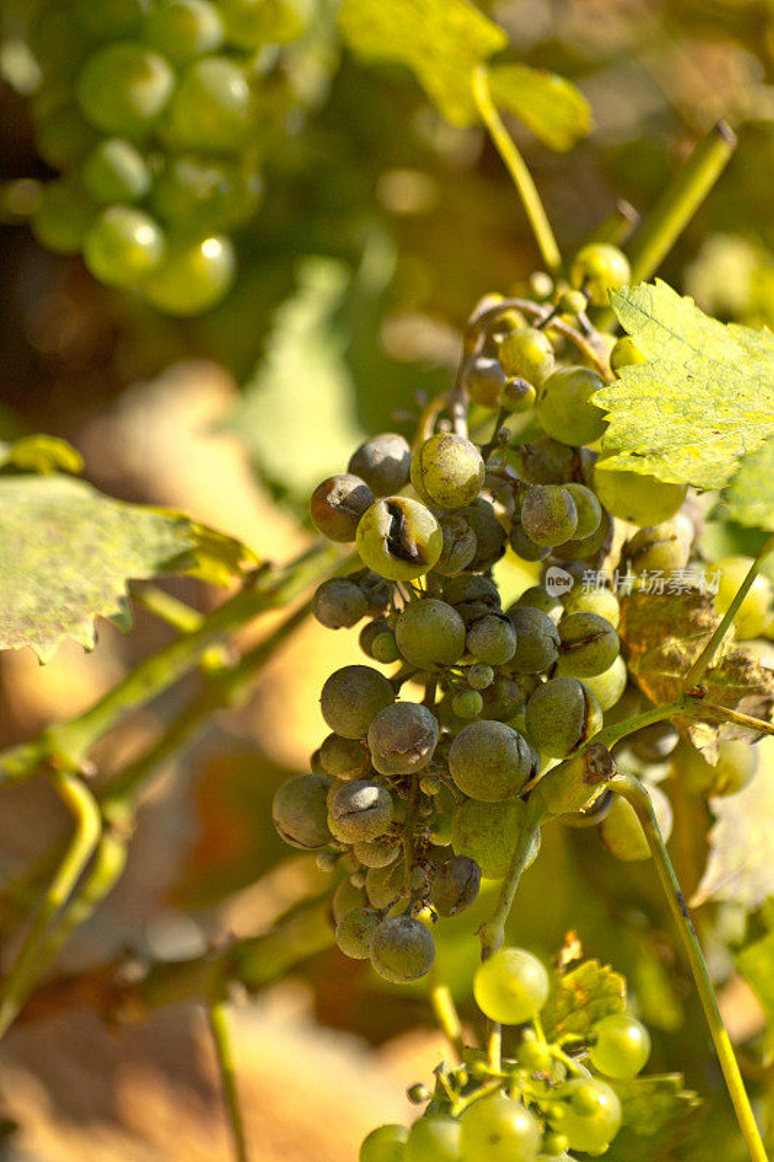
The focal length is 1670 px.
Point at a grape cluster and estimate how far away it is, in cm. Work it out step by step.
Pixel: (461, 636)
Opposite edges: (391, 979), (583, 253)
Apparent size = sqrt((583 - 391)**2 + (979 - 253)**2) = 751 px
Real size ~ 11.6 cm
Depth = focal length * real size / apparent size = 1670 * 11.6 / 751 = 25.8 cm
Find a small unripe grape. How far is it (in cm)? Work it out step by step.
Pixel: (636, 496)
Opposite edges: (593, 482), (678, 507)
Apparent size = sqrt((678 - 593)**2 + (507 - 482)**2) = 89 px
Real size ~ 1.4 cm
Depth = focal length * real size / apparent size = 1670 * 1.4 / 89 = 26.3 cm
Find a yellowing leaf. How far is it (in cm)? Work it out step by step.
Pixel: (542, 103)
Opposite edges: (491, 68), (587, 132)
Apparent size = sqrt((587 - 491)**2 + (132 - 68)**2) = 115 px
Real size ~ 2.6 cm
Depth = focal length * real size / apparent size = 1670 * 2.6 / 115 = 37.8 cm
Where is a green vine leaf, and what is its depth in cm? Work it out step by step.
Pixel: (583, 1000)
Opposite edges: (545, 1030), (616, 972)
Apparent size = sqrt((616 - 545)**2 + (1030 - 972)**2) = 92 px
Real size ~ 1.4 cm
Depth = focal length * real size / apparent size = 1670 * 1.4 / 92 = 25.4 cm
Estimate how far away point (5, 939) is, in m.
0.39
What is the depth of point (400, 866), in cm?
25.4
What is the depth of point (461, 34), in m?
0.36
